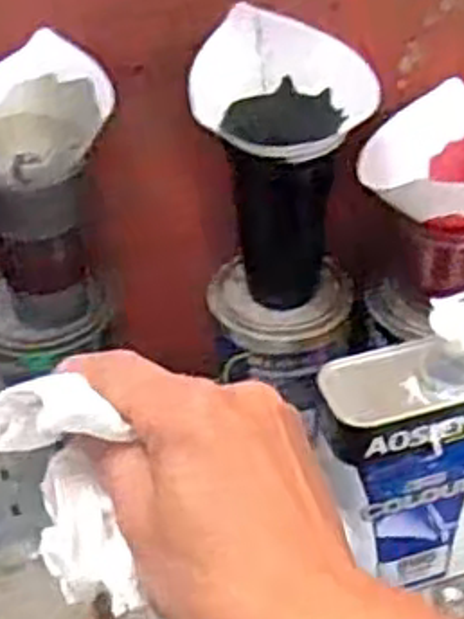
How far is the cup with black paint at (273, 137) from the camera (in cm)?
71.7
